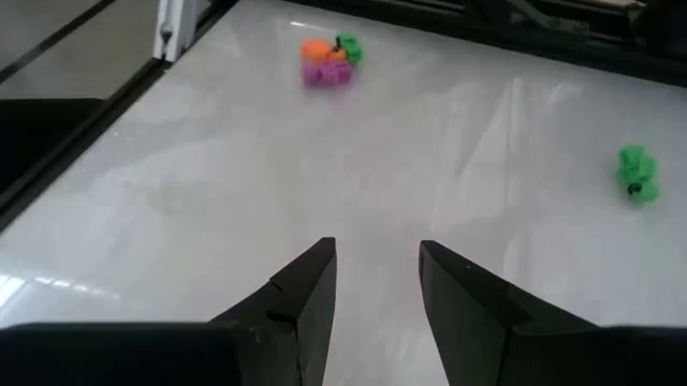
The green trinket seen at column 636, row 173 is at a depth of 20.4 cm.
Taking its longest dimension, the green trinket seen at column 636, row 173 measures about 3.6 cm.
